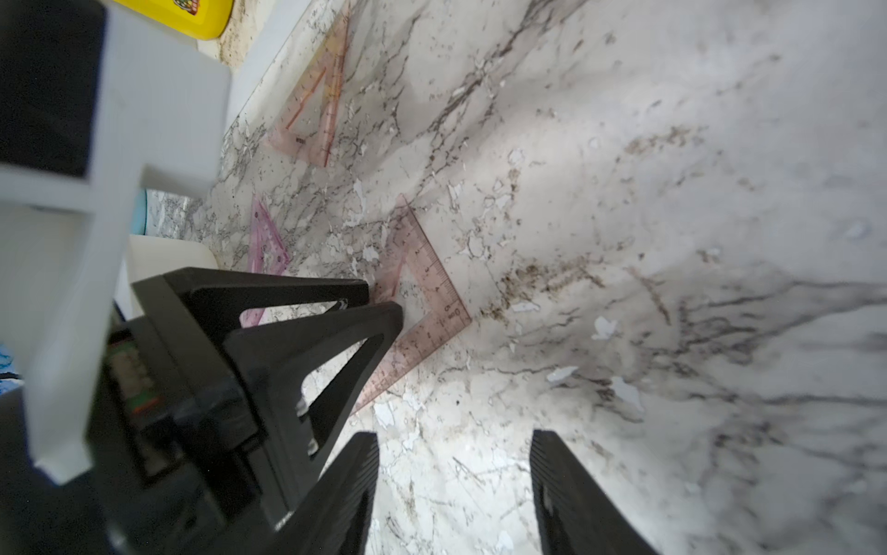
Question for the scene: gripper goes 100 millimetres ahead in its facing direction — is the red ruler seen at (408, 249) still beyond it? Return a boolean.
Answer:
false
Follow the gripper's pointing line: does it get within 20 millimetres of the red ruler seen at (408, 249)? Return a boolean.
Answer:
false
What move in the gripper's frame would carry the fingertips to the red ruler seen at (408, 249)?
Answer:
left: 20 millimetres; up: 29 millimetres; forward: 82 millimetres
